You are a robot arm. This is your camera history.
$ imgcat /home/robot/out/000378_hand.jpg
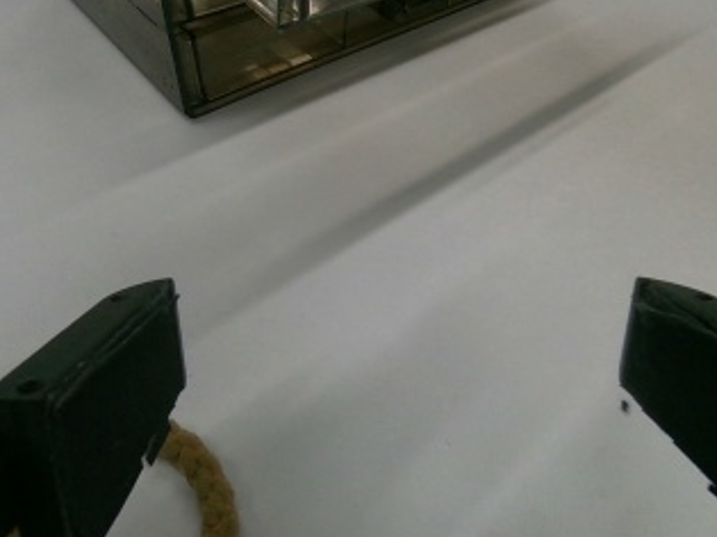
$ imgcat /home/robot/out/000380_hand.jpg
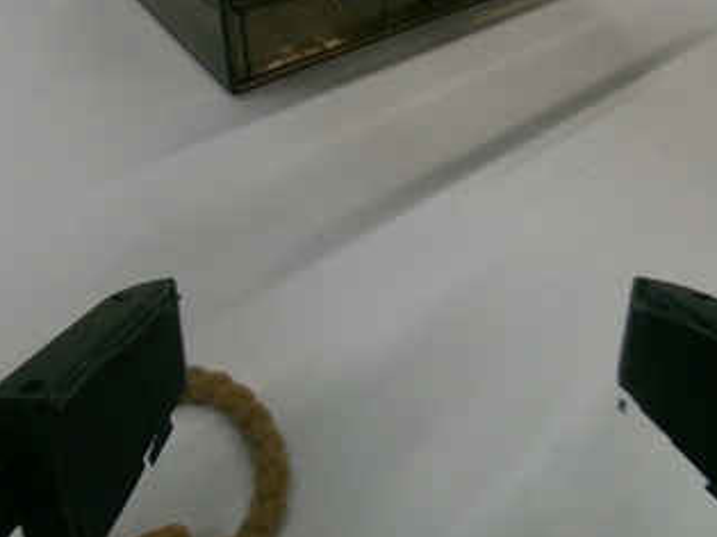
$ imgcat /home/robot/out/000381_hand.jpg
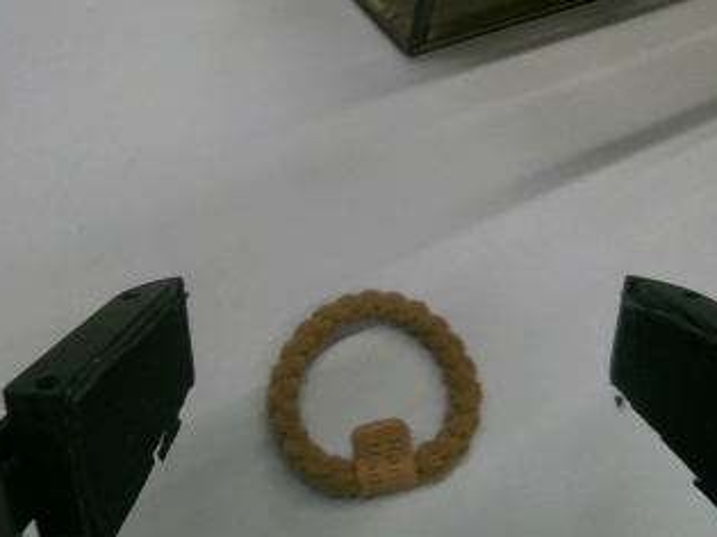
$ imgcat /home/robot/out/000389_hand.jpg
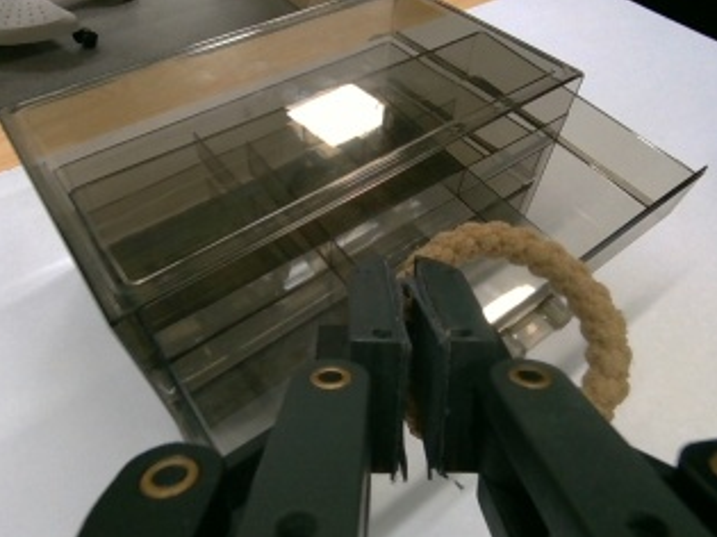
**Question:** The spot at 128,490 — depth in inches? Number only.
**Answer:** 2.2

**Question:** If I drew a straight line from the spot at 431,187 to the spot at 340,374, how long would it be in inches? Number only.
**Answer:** 6.1

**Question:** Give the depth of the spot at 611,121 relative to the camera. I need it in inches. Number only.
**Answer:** 9.1

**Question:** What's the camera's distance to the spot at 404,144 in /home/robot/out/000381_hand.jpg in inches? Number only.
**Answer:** 7.5

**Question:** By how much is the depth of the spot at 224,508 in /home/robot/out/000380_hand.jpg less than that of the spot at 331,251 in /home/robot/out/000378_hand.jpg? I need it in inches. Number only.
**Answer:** 1.9

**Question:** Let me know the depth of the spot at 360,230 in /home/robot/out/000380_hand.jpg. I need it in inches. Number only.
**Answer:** 6.7

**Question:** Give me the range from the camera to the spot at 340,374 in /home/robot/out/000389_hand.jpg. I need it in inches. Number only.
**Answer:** 2.9

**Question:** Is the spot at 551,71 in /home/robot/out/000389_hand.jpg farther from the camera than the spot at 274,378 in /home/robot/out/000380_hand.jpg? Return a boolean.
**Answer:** True

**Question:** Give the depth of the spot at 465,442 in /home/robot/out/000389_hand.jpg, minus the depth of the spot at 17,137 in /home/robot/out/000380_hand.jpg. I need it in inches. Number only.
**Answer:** -3.8

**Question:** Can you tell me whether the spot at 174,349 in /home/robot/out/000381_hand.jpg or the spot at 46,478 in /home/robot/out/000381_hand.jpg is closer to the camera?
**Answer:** spot at 46,478 in /home/robot/out/000381_hand.jpg

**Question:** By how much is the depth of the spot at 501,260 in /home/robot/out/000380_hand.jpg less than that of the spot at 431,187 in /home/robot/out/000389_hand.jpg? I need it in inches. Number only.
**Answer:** 1.9

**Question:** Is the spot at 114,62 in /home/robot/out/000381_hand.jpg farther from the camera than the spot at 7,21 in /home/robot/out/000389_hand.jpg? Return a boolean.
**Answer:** False

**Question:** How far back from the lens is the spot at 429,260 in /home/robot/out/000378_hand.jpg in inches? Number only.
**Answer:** 6.6

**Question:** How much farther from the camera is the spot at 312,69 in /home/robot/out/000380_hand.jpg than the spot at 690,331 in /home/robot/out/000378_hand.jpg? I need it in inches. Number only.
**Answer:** 5.6

